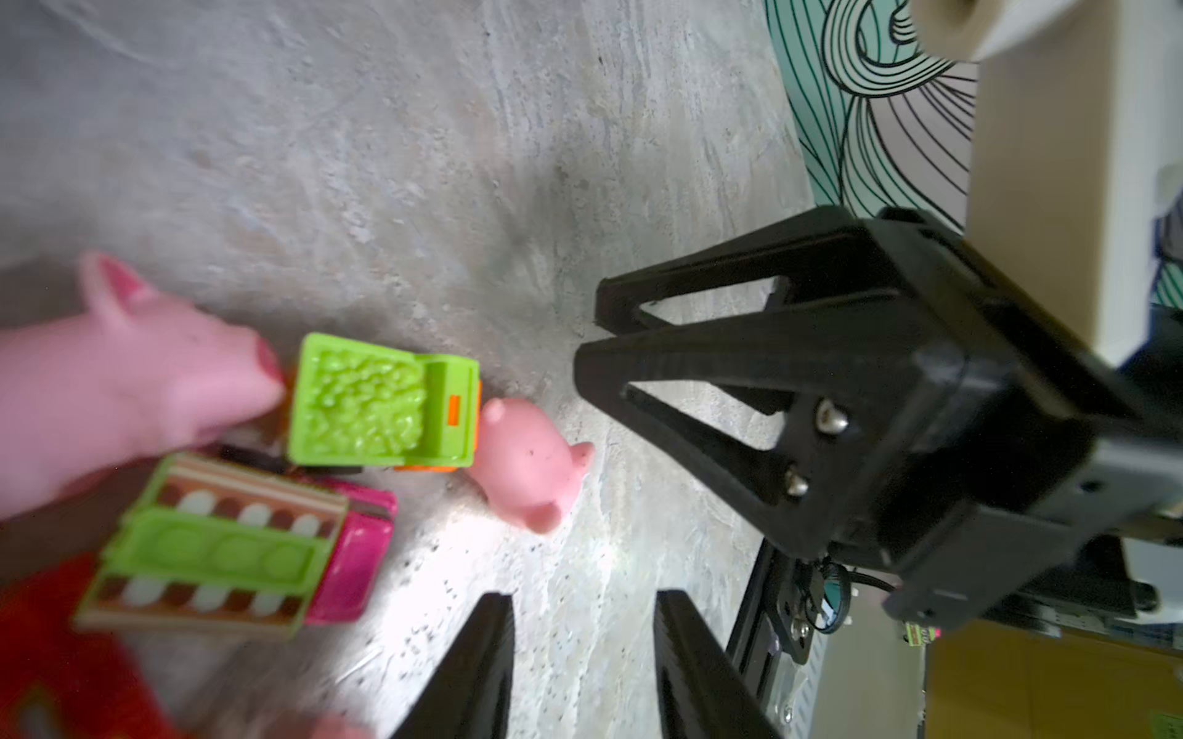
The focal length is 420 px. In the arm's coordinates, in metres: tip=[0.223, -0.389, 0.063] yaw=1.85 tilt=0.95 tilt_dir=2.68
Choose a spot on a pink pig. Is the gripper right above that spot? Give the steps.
Pink pig: at (129, 380)
Going straight down, the gripper lands at: (469, 567)
Offset right in the image ~ -0.078 m
Offset up in the image ~ 0.045 m
Image right, in the arm's axes = (cos(yaw), sin(yaw)) = (cos(1.85), sin(1.85)) = (-0.276, 0.961)
Image up, in the arm's axes = (-sin(yaw), cos(yaw)) = (-0.961, -0.276)
Move = offset right * image right + offset up * image up = -0.078 * (-0.276, 0.961) + 0.045 * (-0.961, -0.276) = (-0.022, -0.087) m
New position = tip + move = (0.223, -0.389) + (-0.022, -0.087) = (0.201, -0.476) m
Distance to move = sqrt((-0.022)**2 + (-0.087)**2) = 0.090 m
Lined up (within 0.02 m)? 0.090 >= 0.02, so no
